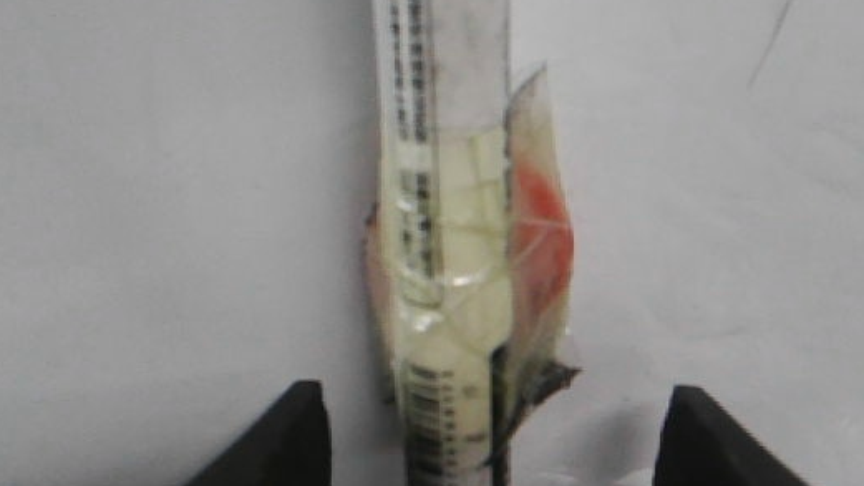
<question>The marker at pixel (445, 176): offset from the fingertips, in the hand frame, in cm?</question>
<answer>left by 0.5 centimetres, up by 4.4 centimetres, back by 1.2 centimetres</answer>
